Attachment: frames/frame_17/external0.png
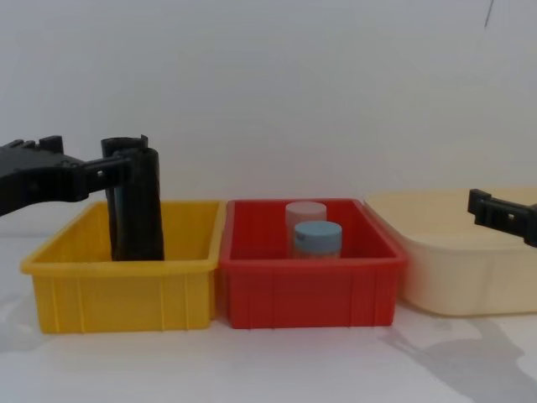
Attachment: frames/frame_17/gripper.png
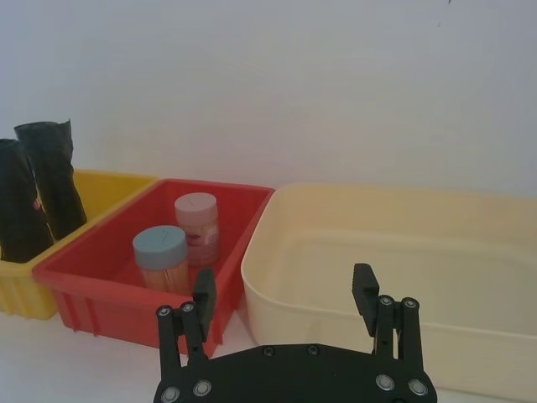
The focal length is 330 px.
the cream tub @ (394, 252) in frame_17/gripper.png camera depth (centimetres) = 43
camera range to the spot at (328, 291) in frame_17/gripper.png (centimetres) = 37
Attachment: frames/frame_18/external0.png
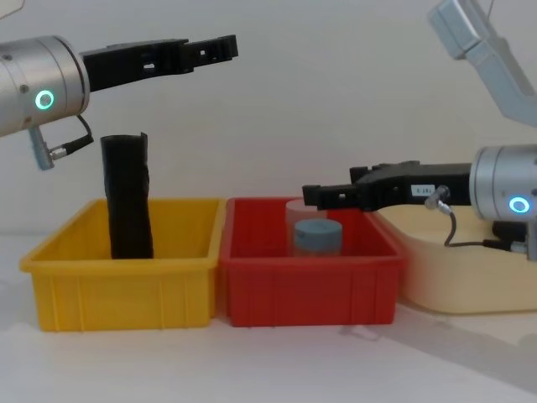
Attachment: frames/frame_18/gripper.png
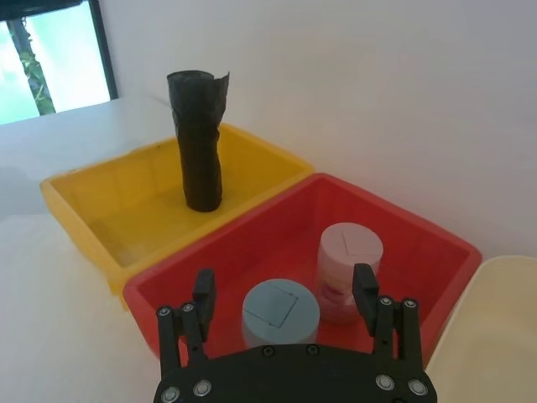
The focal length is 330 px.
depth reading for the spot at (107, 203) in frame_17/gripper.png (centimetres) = 52
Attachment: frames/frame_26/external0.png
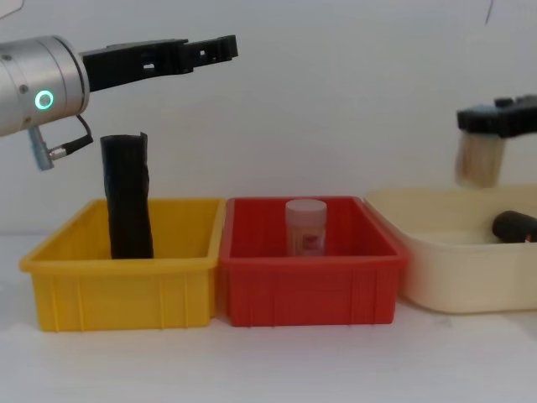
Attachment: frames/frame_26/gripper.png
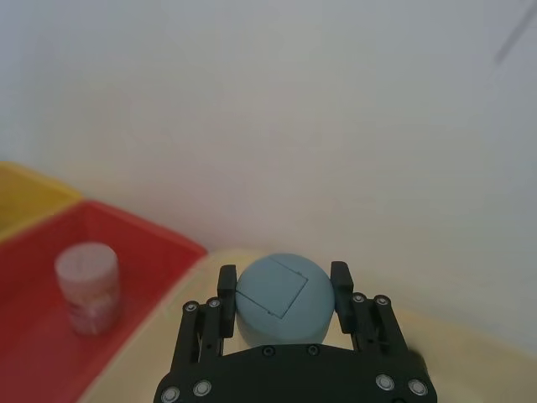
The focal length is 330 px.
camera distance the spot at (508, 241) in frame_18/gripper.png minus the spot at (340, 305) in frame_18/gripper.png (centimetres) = 6
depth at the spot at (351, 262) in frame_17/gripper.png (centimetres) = 42
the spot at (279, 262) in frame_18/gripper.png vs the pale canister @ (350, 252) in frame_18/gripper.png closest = pale canister @ (350, 252) in frame_18/gripper.png
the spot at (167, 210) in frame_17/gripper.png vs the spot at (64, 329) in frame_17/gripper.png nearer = spot at (64, 329) in frame_17/gripper.png
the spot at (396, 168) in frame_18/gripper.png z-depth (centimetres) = 38
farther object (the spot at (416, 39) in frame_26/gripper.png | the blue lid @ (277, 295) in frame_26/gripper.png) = spot at (416, 39) in frame_26/gripper.png
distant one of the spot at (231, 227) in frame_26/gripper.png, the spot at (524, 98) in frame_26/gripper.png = spot at (231, 227) in frame_26/gripper.png
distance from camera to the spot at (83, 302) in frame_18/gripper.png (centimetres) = 30
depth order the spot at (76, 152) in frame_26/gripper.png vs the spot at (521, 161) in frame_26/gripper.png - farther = spot at (76, 152) in frame_26/gripper.png
